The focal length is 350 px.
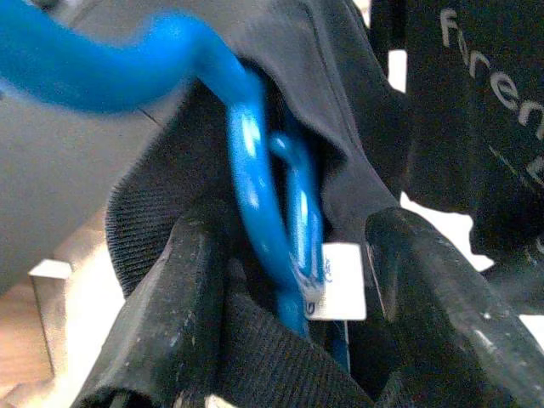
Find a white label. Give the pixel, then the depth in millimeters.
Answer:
(336, 294), 111 millimeters

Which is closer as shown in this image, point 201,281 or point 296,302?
point 201,281

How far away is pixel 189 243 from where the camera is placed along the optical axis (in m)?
0.07

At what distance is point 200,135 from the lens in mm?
102

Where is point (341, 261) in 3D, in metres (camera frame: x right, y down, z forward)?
(0.022, 0.019, 0.114)

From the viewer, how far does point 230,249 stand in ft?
0.27

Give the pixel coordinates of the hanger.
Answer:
(263, 204)

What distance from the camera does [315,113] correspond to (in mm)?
104

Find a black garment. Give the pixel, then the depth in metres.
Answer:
(339, 171), 0.122 metres

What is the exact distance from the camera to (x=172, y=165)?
90mm

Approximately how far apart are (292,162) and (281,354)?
59 millimetres

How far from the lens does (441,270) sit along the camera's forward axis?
6.4 centimetres

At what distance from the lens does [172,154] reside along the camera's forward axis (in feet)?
0.30

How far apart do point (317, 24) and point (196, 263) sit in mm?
96

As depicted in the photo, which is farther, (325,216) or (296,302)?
(325,216)

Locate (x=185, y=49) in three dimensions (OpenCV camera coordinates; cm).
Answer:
(-1.6, -2.7, 6.1)

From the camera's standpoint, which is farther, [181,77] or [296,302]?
[296,302]

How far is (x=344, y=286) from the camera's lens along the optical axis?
11.1 cm

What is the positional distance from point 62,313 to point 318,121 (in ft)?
3.84

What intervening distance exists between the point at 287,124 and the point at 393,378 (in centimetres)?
7.2
